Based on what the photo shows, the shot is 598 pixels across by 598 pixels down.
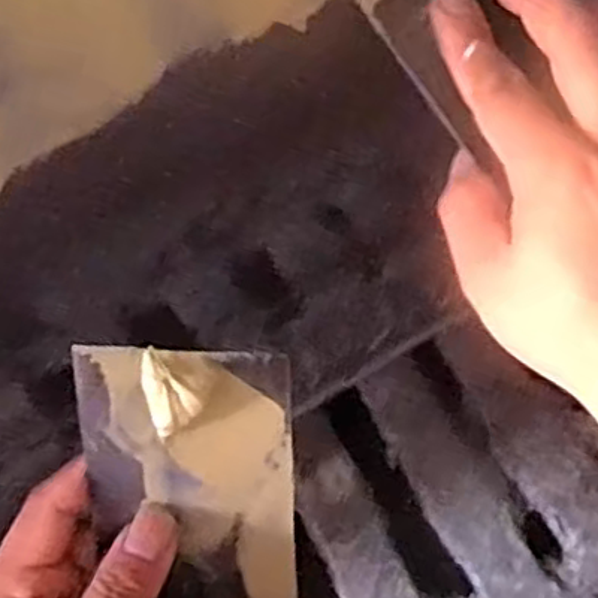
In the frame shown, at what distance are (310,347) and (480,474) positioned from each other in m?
0.403

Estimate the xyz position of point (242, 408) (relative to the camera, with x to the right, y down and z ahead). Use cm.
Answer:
(-2.0, 4.0, 34.2)

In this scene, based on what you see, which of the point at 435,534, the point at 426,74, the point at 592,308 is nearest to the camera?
the point at 592,308

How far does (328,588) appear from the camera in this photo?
36.55 inches

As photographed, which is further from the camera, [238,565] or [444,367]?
[444,367]

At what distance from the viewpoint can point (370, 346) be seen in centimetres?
65.8

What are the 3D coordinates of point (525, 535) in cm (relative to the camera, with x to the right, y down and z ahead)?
(23.5, 24.6, 92.7)

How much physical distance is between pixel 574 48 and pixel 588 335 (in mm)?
92

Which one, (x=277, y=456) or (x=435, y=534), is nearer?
(x=277, y=456)

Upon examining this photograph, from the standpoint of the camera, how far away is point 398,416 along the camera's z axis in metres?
1.001

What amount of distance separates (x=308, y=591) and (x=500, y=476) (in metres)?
0.231

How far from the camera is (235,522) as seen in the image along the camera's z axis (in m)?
0.358

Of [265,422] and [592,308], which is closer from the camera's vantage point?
[592,308]

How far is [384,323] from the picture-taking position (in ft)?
2.145

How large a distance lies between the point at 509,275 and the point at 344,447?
0.722m

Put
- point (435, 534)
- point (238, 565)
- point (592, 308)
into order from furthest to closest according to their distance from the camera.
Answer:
point (435, 534) → point (238, 565) → point (592, 308)

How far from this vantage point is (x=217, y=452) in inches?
13.61

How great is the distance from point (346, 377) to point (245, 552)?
31.0 centimetres

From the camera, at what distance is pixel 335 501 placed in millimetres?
961

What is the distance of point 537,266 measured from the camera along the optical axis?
28.2cm

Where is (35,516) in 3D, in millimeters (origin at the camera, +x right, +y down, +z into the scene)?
(-91, 76, 335)

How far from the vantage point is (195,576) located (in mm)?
362

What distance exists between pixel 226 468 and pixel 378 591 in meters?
0.619
